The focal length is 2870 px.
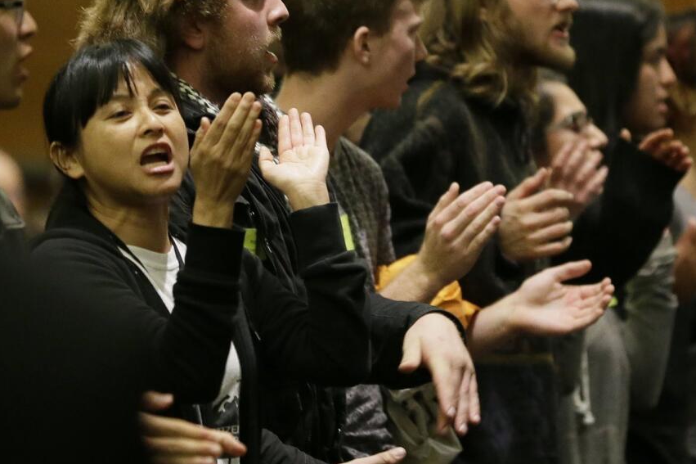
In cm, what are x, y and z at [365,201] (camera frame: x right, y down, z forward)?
(3, -6, 541)

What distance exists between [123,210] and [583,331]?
2272 millimetres

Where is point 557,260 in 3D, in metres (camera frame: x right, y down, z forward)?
(0.48, 0.07, 6.56)

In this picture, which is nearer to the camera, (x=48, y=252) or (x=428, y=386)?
(x=48, y=252)

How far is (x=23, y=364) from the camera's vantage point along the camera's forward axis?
2.01 meters

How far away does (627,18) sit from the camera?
276 inches

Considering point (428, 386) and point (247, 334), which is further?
point (428, 386)

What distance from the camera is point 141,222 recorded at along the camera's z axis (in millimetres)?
4096

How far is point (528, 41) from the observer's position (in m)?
6.20

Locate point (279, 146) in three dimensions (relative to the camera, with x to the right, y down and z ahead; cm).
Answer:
(-11, -13, 449)

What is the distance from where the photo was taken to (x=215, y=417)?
13.2 ft

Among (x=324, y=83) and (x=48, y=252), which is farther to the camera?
(x=324, y=83)

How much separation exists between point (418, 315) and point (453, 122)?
1416 mm

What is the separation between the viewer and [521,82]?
6240 mm

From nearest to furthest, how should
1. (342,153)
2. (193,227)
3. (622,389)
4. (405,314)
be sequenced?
(193,227), (405,314), (342,153), (622,389)

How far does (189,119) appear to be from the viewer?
4.39 meters

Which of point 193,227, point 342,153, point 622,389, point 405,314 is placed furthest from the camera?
point 622,389

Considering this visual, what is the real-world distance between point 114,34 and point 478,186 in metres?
0.82

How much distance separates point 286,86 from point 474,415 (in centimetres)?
121

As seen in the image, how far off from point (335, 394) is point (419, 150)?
1.13m

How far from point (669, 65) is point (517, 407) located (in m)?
1.94

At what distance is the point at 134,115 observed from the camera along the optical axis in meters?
4.11

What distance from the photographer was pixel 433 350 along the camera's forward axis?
444cm
